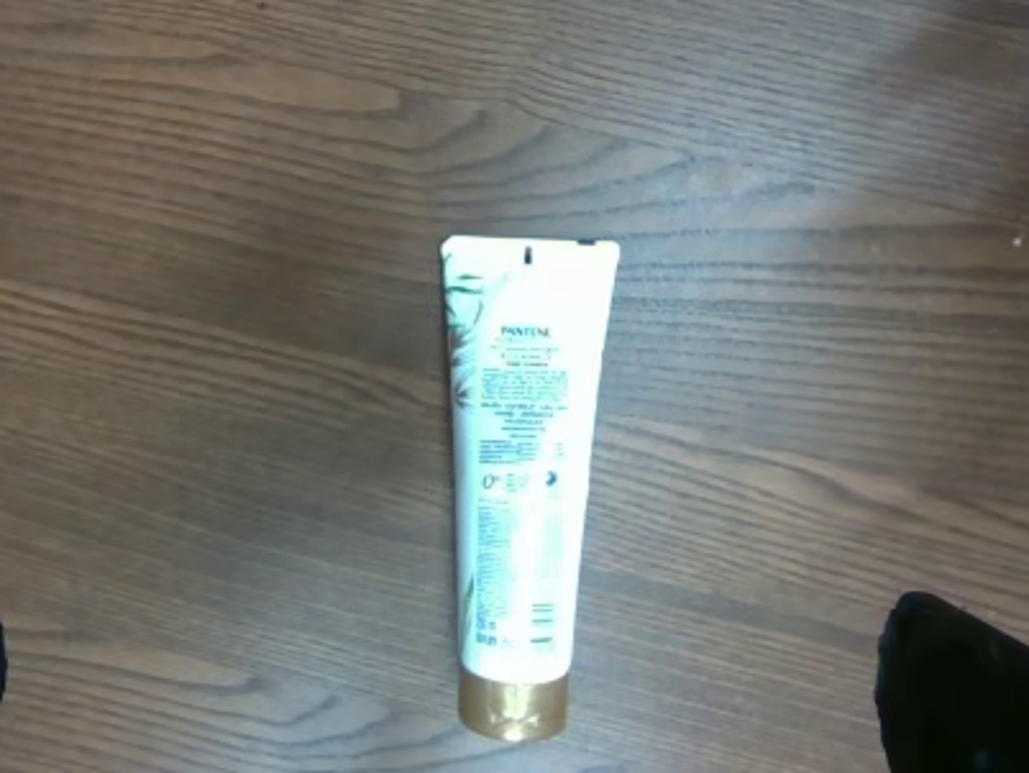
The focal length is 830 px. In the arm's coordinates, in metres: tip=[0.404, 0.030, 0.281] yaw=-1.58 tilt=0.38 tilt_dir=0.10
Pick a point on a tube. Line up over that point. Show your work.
Tube: at (531, 287)
Where the gripper would land: (455, 378)
Error right in the image ≈ 0.033 m
Error up in the image ≈ 0.039 m
Image right, in the arm's axes = (cos(yaw), sin(yaw)) = (cos(-1.58), sin(-1.58)) = (-0.009, -1.000)
Image up, in the arm's axes = (-sin(yaw), cos(yaw)) = (1.000, -0.009)
Move = error right · image right + error up · image up = 0.033 · (-0.009, -1.000) + 0.039 · (1.000, -0.009) = (0.039, -0.033) m
New position = tip + move = (0.404, 0.030) + (0.039, -0.033) = (0.443, -0.003) m
Distance to move = √(0.039² + (-0.033)²) = 0.051 m
Lined up before the move (within 0.02 m)? 0.051 ≥ 0.02, so no
